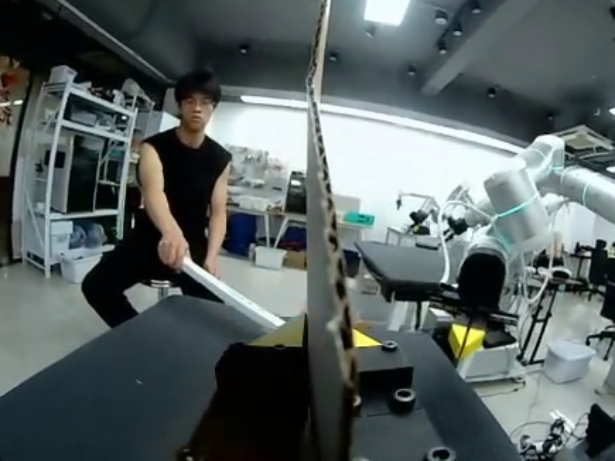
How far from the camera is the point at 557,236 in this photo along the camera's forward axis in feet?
13.146

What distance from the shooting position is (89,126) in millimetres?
2249

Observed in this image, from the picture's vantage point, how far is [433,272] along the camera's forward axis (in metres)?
1.470

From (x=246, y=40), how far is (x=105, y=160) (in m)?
2.738

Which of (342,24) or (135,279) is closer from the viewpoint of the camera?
(135,279)

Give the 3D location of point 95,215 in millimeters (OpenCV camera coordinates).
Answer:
(-2229, -110, 2564)

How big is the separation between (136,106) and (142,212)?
9.705 ft

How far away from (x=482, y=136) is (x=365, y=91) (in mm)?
2284

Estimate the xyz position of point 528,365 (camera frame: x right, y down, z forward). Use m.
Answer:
(1.717, 1.116, 1.706)

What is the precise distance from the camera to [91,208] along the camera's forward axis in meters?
2.546

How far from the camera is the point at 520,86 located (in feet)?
11.587

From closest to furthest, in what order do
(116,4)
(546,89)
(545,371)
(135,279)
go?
(135,279) → (545,371) → (116,4) → (546,89)

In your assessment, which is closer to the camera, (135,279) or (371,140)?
(135,279)

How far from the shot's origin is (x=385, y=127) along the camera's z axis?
15.846 ft

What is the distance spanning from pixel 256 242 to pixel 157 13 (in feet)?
12.432

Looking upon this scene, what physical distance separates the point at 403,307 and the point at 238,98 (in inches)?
187.69

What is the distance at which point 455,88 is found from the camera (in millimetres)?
4228

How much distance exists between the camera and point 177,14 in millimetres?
3036

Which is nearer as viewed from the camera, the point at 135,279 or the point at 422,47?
the point at 135,279

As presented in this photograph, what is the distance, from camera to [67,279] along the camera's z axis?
6.839 feet

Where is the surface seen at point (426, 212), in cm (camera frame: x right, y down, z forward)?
(89.6, -12.5, 213.1)

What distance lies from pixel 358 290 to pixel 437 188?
128.08 inches

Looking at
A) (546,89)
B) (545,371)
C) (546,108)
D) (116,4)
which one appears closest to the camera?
(545,371)
